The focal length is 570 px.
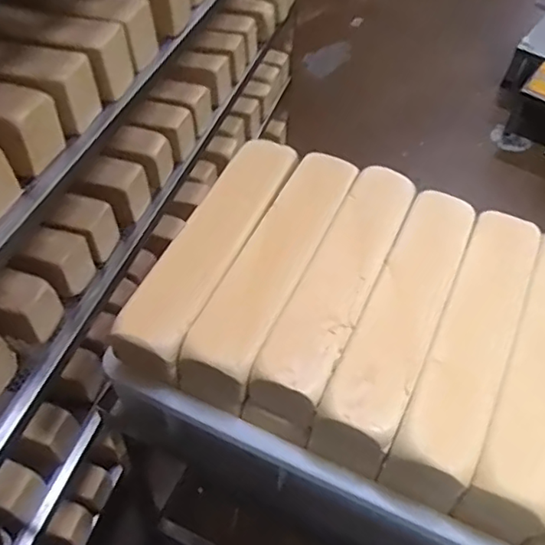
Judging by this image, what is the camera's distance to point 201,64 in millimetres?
986

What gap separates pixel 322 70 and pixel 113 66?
145.0 centimetres

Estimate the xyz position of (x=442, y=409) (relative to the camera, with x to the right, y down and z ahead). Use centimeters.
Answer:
(16.0, 12.9, 53.5)

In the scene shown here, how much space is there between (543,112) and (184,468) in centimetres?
152.1

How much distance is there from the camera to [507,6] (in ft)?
7.417

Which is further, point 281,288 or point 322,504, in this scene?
point 322,504

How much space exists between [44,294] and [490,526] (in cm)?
54.7

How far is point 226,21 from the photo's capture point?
99.4 centimetres

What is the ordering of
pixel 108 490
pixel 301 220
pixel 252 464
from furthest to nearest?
1. pixel 252 464
2. pixel 108 490
3. pixel 301 220

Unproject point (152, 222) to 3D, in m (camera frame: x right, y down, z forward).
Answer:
(-0.182, -0.076, 0.867)

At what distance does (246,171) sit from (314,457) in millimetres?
345

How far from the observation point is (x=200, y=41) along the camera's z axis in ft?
3.175

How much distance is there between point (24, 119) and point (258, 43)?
2.210 ft

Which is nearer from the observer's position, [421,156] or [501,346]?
[501,346]

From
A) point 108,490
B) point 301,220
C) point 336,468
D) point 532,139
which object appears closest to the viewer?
point 336,468

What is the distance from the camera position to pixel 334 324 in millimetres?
582

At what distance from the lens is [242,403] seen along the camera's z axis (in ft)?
1.904

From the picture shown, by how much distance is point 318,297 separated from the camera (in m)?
0.602

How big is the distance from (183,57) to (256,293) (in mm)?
539

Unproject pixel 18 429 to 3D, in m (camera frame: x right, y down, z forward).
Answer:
(-0.288, 0.178, 0.648)

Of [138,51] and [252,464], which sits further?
[252,464]

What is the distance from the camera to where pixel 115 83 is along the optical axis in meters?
0.659

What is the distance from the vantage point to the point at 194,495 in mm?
1130
